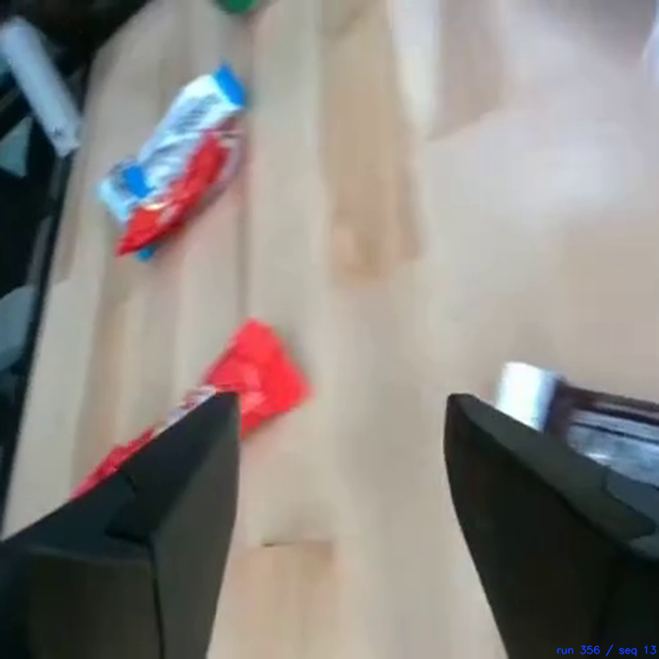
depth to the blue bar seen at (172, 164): 32.6 cm.
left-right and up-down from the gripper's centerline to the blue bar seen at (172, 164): Left 8.1 cm, up 2.4 cm.
